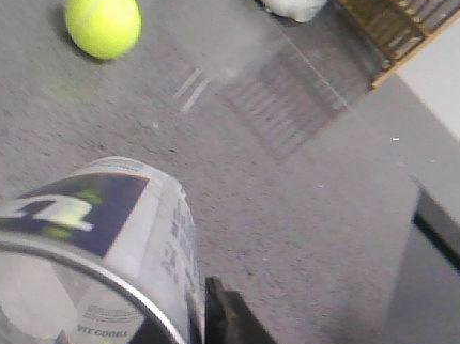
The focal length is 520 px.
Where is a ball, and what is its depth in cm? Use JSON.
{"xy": [102, 12], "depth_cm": 45.7}
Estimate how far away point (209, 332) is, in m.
0.108
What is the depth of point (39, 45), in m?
0.460
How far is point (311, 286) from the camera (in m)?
0.501
